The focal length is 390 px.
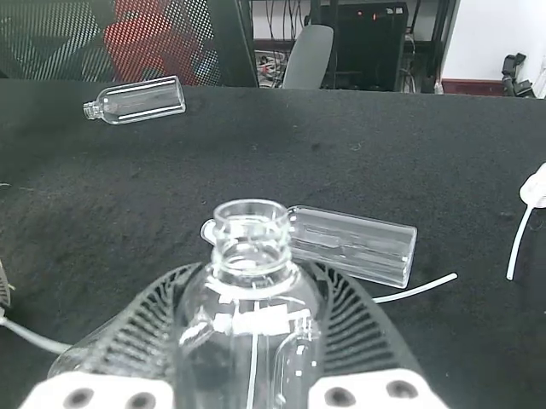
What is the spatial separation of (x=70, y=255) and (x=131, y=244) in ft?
0.156

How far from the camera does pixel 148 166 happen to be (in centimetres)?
34.9

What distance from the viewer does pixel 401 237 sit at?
10.46 inches

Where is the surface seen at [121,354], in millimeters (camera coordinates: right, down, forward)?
(-33, 35, 89)

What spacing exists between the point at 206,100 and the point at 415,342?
0.298m

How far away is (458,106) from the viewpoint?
0.347m

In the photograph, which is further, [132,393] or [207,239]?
[207,239]

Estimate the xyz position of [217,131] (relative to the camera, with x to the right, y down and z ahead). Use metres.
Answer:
(-0.048, -0.066, 0.367)

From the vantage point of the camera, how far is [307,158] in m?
0.329

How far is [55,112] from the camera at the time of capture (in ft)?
1.404

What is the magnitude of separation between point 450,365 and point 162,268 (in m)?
0.191

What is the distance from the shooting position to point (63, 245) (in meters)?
0.303

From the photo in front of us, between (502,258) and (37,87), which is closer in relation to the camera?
(502,258)

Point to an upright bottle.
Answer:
[252,256]

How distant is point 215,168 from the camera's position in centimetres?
33.6

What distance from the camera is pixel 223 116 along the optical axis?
38.1 centimetres

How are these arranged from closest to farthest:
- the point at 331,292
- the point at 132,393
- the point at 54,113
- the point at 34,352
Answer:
the point at 132,393 → the point at 331,292 → the point at 34,352 → the point at 54,113

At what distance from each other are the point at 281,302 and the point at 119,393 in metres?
0.044
